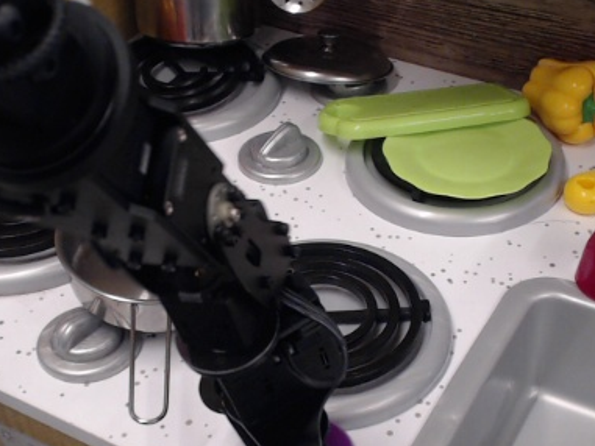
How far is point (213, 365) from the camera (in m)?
0.339
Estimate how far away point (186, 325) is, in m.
0.334
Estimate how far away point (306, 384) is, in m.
0.375
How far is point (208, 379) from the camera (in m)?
0.410
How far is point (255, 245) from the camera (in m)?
0.317
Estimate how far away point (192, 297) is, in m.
0.318
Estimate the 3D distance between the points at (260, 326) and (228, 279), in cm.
3.4
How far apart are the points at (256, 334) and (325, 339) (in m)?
0.030
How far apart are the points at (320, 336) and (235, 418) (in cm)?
5.2
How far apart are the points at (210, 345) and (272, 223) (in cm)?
5.1
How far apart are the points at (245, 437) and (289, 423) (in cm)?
7.5
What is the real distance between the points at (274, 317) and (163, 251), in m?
0.046
